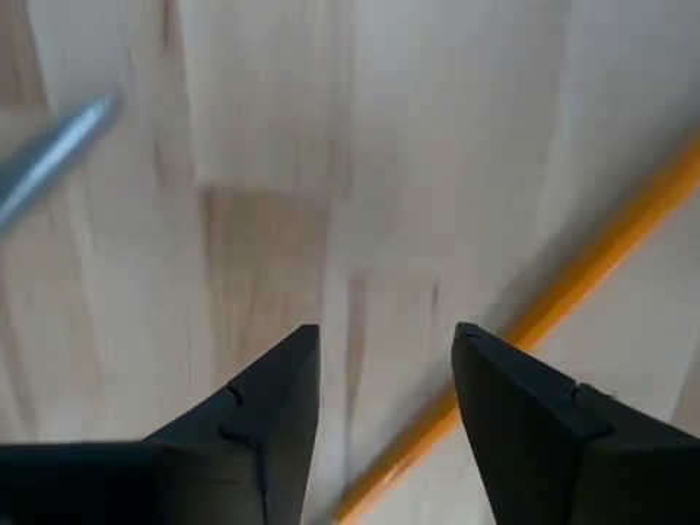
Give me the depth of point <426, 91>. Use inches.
about 4.4 in
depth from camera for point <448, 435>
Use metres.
about 0.144 m
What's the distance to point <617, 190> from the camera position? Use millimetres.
about 109 mm
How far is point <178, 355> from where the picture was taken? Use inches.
about 6.2 in
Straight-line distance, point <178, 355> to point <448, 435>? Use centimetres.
about 9.0 cm
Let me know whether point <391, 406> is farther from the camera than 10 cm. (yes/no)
yes
